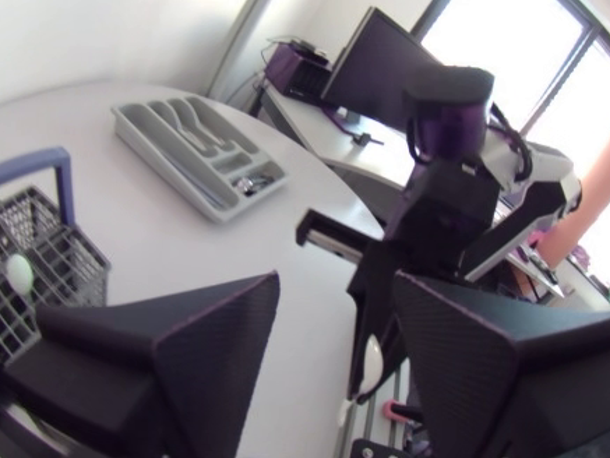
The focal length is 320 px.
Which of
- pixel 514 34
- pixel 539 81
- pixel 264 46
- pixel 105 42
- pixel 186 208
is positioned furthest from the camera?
pixel 539 81

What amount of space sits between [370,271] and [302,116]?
1192 mm

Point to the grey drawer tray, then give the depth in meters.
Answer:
(148, 126), 0.613 meters

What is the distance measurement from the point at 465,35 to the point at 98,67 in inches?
91.75

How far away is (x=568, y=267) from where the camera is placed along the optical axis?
7.143 ft

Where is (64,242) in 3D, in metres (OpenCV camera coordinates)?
(-0.234, 0.019, 0.243)

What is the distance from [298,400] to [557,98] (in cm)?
279.7

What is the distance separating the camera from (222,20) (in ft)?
3.41

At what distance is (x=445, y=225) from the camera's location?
6.57 inches

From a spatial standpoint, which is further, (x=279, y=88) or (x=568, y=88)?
(x=568, y=88)

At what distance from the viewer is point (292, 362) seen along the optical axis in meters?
0.42

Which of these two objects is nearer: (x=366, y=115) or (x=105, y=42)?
(x=105, y=42)

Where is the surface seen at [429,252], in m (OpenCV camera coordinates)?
(0.076, 0.015, 0.185)

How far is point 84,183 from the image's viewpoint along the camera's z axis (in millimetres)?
442

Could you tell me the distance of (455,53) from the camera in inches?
74.82

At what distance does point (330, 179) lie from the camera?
0.93 metres

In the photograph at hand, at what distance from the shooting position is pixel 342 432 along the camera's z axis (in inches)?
13.80

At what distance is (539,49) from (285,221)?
8.260 ft
